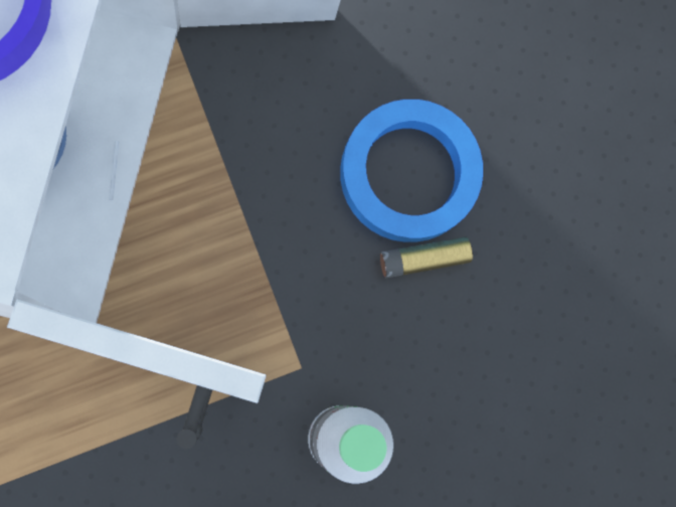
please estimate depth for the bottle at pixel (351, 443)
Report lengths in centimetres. About 69.7 centimetres.
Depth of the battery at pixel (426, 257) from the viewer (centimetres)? About 83.8 centimetres.
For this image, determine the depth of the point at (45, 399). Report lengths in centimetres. About 81.5 centimetres.
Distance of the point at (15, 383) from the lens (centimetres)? About 81.4 centimetres.
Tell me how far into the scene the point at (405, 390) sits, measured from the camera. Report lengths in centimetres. About 84.5 centimetres.
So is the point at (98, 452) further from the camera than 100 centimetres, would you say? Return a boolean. False
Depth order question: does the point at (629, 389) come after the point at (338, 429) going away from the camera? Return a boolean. True
